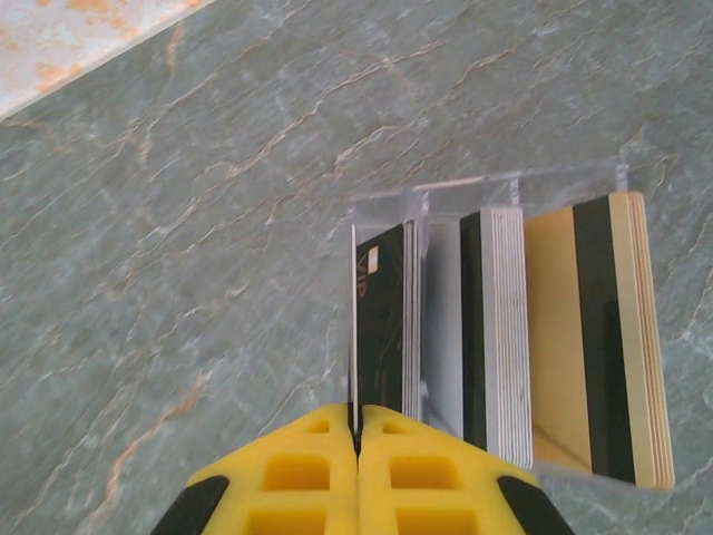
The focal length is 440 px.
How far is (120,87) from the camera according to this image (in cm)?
30.1

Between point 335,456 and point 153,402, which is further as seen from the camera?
point 153,402

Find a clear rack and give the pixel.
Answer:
(490, 184)

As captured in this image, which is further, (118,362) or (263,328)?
(118,362)

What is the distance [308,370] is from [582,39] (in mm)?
218

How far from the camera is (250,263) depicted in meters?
0.244

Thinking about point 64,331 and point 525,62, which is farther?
point 64,331

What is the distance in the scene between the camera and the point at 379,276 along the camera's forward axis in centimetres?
18.1

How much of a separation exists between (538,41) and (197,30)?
0.715ft

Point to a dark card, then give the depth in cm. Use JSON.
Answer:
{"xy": [379, 323], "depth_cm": 17.5}

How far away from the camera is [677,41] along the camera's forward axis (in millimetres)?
205

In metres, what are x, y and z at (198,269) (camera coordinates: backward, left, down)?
(-0.252, 0.094, 0.003)

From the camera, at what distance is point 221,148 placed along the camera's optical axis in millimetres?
266

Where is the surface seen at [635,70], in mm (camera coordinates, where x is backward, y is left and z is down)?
(-207, -132, -93)

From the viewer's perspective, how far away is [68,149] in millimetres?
303

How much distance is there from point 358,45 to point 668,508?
27.0cm

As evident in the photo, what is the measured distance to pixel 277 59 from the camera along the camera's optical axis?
26.8 cm

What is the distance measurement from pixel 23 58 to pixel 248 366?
284mm

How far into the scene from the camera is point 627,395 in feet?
0.408
